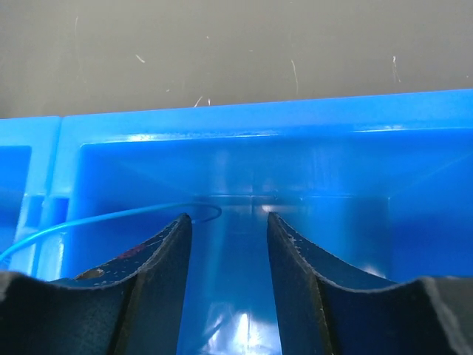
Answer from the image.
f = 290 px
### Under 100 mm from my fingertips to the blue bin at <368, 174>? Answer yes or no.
Yes

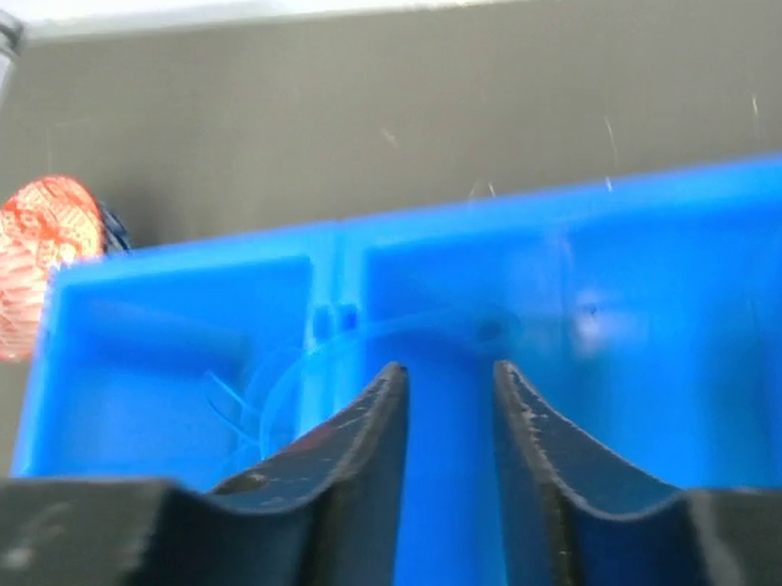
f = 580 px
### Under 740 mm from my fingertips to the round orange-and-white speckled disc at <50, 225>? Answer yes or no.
Yes

